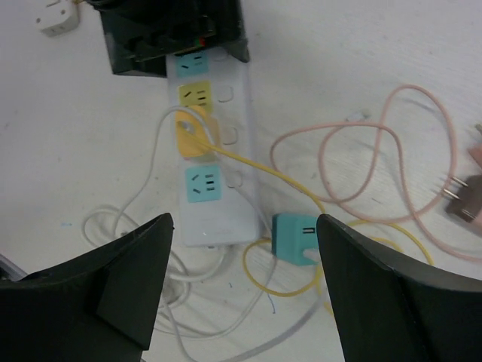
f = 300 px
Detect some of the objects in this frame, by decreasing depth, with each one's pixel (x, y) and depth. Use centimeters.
- white plug adapter: [52, 17], 35.1 cm
- white cable: [186, 286], 31.8 cm
- yellow cable: [301, 188], 29.6 cm
- yellow cable: [315, 282], 29.0 cm
- white power strip: [213, 213], 28.4 cm
- teal plug adapter: [293, 234], 25.8 cm
- yellow plug: [184, 121], 24.7 cm

